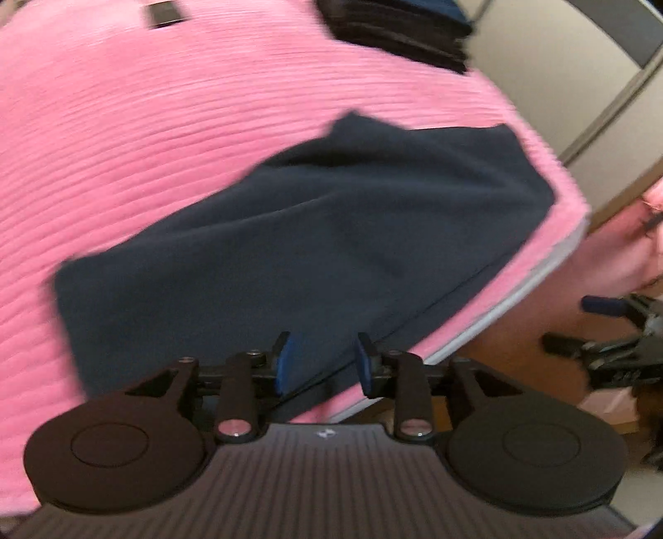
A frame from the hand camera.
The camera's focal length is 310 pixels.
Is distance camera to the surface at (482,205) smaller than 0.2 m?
nope
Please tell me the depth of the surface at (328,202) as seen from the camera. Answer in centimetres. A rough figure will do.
Roughly 25 cm from the viewpoint.
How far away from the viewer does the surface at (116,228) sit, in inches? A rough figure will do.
Depth: 9 in.
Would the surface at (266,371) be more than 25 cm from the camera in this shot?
nope
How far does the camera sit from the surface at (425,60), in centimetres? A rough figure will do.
Approximately 52 cm.
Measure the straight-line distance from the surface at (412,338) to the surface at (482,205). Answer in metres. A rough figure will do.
About 0.19 m, straight-line.
